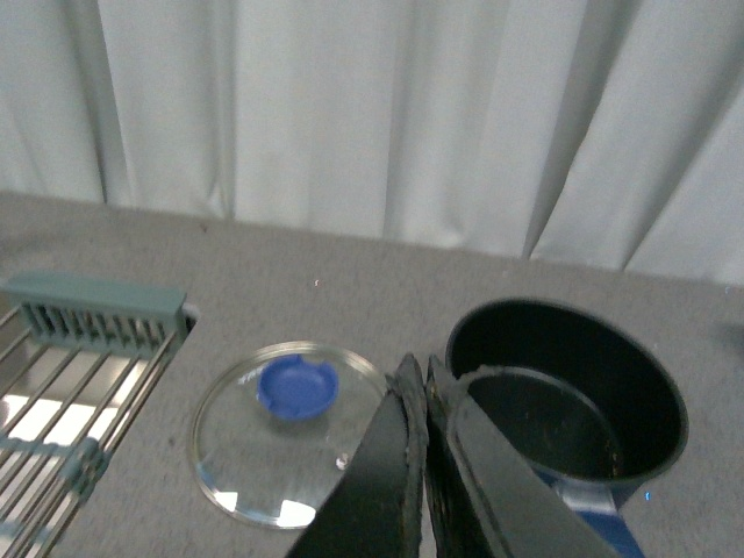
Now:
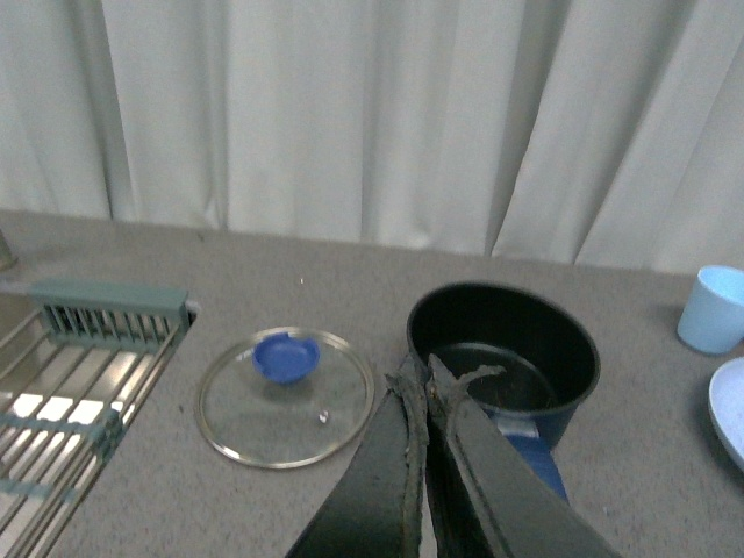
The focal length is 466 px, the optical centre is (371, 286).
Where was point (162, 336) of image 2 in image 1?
[156, 341]
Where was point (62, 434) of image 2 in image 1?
[37, 457]
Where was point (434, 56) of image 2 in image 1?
[481, 24]
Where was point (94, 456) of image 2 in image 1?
[69, 493]
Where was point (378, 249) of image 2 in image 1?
[403, 247]
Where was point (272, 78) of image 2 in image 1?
[288, 46]
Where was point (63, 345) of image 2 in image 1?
[46, 347]
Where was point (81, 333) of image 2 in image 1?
[66, 334]
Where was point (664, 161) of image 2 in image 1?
out of view
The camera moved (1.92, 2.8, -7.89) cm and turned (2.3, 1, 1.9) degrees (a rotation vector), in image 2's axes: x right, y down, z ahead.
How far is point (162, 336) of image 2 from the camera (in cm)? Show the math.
Match in image 1: (156, 341)
Lens distortion: small
With the camera's turn undone = (156, 341) rotated by (-2.3, -1, -1.9) degrees = (147, 368)
Disparity in y = 368 − 336 = 32 px
Pixels from centre = 368 − 286 = 82 px
Depth = (focal length × move down − pixels from centre × move ahead) ÷ disparity = (466 × 2.8 − 82 × (-7.89)) ÷ 32 = (1304.8 − (-646.98)) ÷ 32 = 1951.78 ÷ 32 = 61.0 cm
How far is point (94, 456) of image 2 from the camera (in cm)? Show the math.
Match in image 1: (69, 493)
Lens distortion: small
With the camera's turn undone = (69, 493) rotated by (-2.3, -1, -1.9) degrees = (59, 529)
Disparity in y = 529 − 456 = 73 px
Pixels from centre = 529 − 286 = 243 px
Depth = (focal length × move down − pixels from centre × move ahead) ÷ disparity = (466 × 2.8 − 243 × (-7.89)) ÷ 73 = (1304.8 − (-1917.27)) ÷ 73 = 3222.07 ÷ 73 = 44.1 cm
